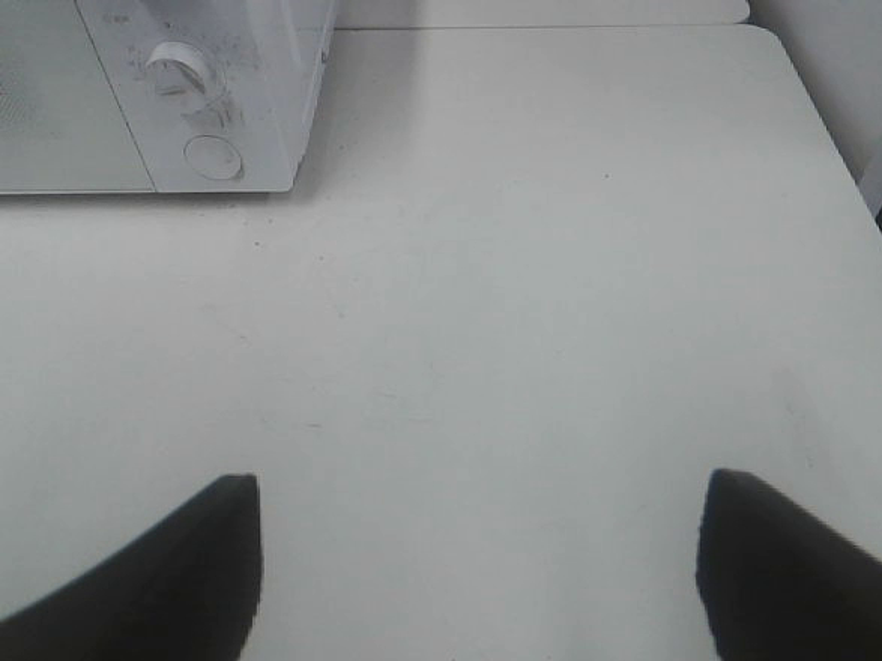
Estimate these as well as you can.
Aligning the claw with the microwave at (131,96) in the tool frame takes 20.4 cm to the left and 4.1 cm up.
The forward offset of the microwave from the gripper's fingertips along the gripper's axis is 38.3 cm.
